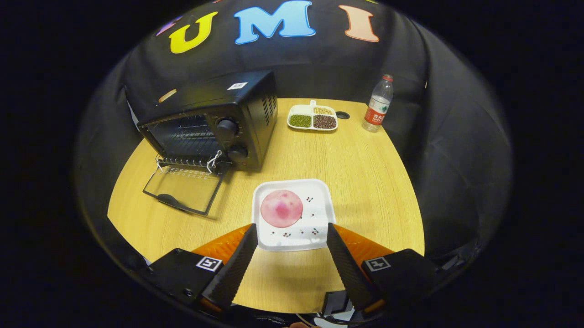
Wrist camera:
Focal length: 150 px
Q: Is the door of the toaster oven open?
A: Yes, the oven door is folded down open.
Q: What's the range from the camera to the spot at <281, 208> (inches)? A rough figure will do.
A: It's about 10 in away.
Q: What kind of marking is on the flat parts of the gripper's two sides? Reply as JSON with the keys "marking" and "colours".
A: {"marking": "square fiducial tag", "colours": ["black", "white"]}
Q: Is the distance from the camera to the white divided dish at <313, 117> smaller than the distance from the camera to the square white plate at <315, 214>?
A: No.
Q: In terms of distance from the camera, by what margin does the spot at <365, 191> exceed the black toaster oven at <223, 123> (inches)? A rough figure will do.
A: Just about 3 in.
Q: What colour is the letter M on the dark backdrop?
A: The letter M is blue.
